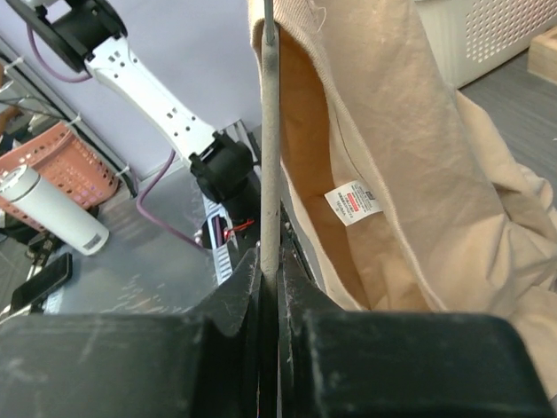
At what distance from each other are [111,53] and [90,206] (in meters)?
0.497

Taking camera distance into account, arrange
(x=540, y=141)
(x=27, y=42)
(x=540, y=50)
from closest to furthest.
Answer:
(x=540, y=141)
(x=540, y=50)
(x=27, y=42)

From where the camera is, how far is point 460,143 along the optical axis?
25.3 cm

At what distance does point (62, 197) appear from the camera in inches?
25.93

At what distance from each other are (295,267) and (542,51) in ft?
1.955

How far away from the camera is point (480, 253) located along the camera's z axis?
0.271 m

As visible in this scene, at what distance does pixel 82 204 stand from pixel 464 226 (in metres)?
0.834

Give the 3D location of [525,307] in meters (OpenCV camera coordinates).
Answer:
(0.232, 0.093, 0.325)

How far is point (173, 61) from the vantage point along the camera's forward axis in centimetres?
71.3

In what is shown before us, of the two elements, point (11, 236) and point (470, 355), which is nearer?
point (470, 355)

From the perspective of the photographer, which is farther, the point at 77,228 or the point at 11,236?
the point at 11,236

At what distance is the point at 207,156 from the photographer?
486 millimetres

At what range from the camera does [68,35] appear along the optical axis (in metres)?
0.434

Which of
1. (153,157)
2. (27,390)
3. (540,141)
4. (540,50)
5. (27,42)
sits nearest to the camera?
(27,390)

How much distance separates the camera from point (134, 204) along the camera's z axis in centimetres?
78.8

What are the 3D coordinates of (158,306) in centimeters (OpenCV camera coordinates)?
(-19.2, 15.6, 55.0)

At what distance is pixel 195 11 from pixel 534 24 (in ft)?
1.899

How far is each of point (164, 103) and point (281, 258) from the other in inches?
16.40

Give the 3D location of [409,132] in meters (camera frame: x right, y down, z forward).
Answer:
(0.093, -0.054, 0.250)

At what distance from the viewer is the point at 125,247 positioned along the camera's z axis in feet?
2.272

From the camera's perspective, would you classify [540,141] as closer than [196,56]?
Yes

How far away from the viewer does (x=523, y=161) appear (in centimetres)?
45.0

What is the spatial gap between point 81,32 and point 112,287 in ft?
1.368
